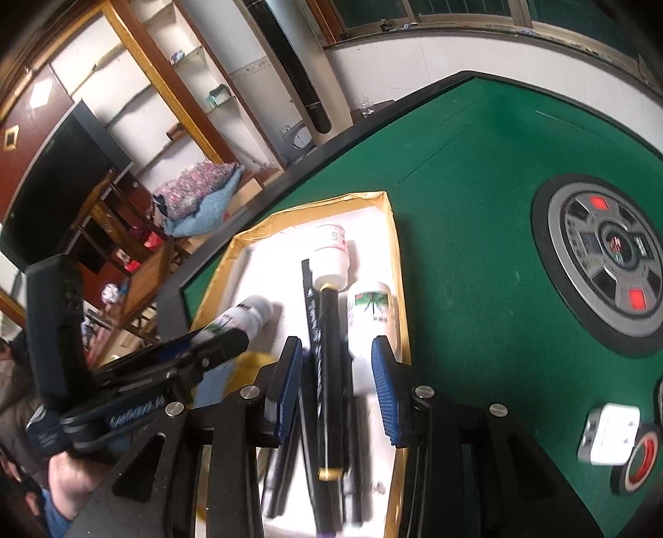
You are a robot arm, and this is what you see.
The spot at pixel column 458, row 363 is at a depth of 16 cm.
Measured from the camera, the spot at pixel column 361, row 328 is 16 cm away.
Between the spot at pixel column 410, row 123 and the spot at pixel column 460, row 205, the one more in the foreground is the spot at pixel column 460, row 205.
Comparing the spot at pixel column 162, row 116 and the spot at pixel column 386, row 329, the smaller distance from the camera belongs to the spot at pixel column 386, row 329.
